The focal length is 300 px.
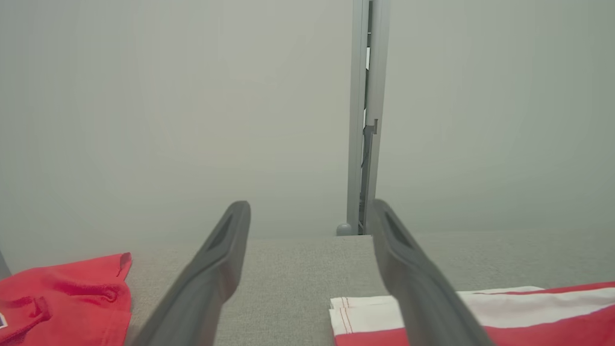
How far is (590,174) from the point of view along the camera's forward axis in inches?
27.58

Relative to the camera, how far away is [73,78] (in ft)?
1.971

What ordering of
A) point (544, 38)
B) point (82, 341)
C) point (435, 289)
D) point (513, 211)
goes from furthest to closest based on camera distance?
point (513, 211), point (544, 38), point (82, 341), point (435, 289)

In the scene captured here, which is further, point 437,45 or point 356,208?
point 356,208

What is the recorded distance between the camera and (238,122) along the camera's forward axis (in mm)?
645

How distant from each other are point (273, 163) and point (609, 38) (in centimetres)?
77.4

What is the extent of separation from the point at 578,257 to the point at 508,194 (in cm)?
37.2

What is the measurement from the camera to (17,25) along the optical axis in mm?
559

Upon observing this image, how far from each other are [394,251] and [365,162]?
633 millimetres

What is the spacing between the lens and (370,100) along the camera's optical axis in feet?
2.123

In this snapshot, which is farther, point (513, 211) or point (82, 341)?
point (513, 211)

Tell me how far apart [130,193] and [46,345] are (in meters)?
0.516

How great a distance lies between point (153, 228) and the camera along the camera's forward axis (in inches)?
28.79

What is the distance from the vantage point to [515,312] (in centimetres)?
28.3

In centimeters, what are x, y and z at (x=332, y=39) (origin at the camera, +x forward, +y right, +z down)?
(59.2, 4.8, -26.8)

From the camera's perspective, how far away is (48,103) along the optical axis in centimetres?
61.6

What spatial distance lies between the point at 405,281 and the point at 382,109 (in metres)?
0.618

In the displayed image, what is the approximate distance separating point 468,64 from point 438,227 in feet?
1.288

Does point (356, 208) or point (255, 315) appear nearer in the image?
point (255, 315)

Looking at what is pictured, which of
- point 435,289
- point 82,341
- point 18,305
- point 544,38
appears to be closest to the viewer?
point 435,289

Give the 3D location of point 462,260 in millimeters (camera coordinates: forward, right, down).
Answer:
(382, 199, 113)

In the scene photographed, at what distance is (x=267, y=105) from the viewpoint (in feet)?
2.080

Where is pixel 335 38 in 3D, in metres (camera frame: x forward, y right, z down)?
(0.591, 0.056, -0.270)
